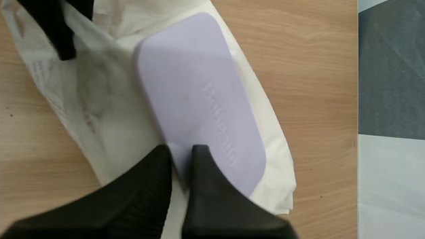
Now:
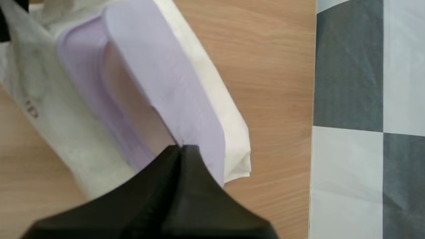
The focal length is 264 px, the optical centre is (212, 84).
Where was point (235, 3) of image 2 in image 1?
[274, 6]
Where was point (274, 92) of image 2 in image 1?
[317, 99]
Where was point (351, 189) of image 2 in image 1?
[407, 205]
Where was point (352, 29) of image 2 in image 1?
[401, 29]
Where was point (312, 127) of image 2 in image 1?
[358, 136]
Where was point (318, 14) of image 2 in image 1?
[359, 13]
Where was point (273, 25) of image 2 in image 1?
[314, 27]
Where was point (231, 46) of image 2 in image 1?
[272, 51]
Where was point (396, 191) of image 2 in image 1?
out of view
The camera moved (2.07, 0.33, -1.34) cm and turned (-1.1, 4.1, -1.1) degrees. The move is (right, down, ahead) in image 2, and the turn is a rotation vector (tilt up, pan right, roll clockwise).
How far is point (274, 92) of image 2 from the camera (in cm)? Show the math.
Match in image 1: (317, 99)
Lens distortion: small
With the camera's turn undone = (317, 99) rotated by (1.1, -4.1, 1.1) degrees = (295, 95)
Disparity in x = 295 - 274 = 21 px
Pixels from centre = 295 - 212 = 83 px
Depth = (focal length × move right - pixels from centre × move ahead) / disparity = (264 × 2.07 - 83 × (-1.34)) / 21 = (546.48 - (-111.22)) / 21 = 657.7 / 21 = 31.3 cm
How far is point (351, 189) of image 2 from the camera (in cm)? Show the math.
Match in image 1: (407, 205)
Lens distortion: small
With the camera's turn undone = (407, 205) rotated by (1.1, -4.1, 1.1) degrees = (376, 197)
Disparity in x = 376 - 351 = 25 px
Pixels from centre = 376 - 212 = 164 px
Depth = (focal length × move right - pixels from centre × move ahead) / disparity = (264 × 2.07 - 164 × (-1.34)) / 25 = (546.48 - (-219.76)) / 25 = 766.24 / 25 = 30.6 cm
